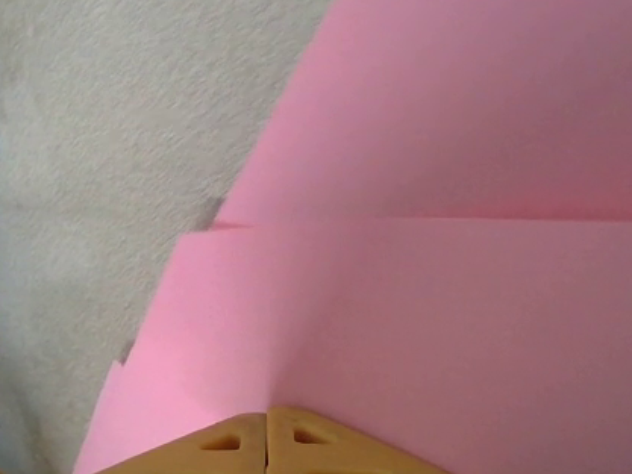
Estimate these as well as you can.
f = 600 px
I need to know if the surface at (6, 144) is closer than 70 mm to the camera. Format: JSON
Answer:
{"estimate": false}
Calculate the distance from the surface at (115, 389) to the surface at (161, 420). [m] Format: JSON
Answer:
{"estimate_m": 0.016}
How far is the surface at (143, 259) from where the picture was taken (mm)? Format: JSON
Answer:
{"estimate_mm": 106}
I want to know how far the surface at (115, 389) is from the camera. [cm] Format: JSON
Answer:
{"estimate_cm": 12.3}
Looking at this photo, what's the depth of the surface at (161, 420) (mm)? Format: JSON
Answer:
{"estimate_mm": 114}
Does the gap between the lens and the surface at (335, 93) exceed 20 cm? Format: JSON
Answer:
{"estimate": false}
